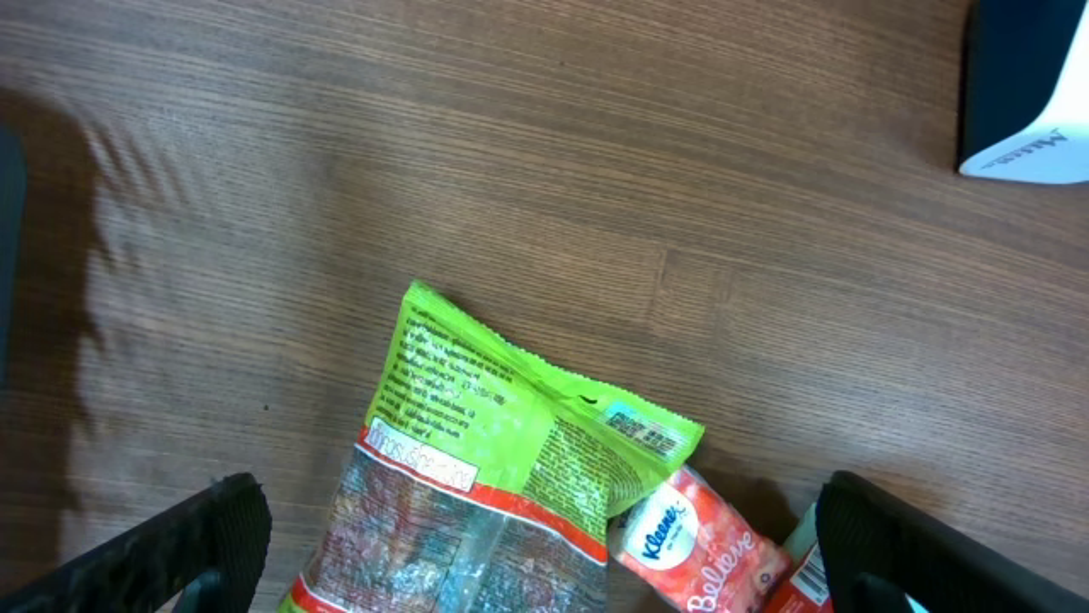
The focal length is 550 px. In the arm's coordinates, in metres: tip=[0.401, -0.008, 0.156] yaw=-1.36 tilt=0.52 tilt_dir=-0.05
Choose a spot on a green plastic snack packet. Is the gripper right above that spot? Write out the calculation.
Green plastic snack packet: pixel (513, 450)
Going straight down, the gripper lands at: (495, 404)
Error right in the image ~ 0.008 m
Error up in the image ~ -0.018 m
Image right, in the arm's axes = (cos(yaw), sin(yaw)) = (cos(-1.36), sin(-1.36)) = (0.209, -0.978)
Image up, in the arm's axes = (-sin(yaw), cos(yaw)) = (0.978, 0.209)
Move = error right * image right + error up * image up = 0.008 * (0.209, -0.978) + (-0.018) * (0.978, 0.209) = (-0.016, -0.012) m
Target = tip + move = (0.401, -0.008) + (-0.016, -0.012) = (0.385, -0.020) m
Distance to move = sqrt((-0.016)**2 + (-0.012)**2) = 0.02000 m
Lined up (within 0.02 m)? 0.02000 >= 0.02, so no
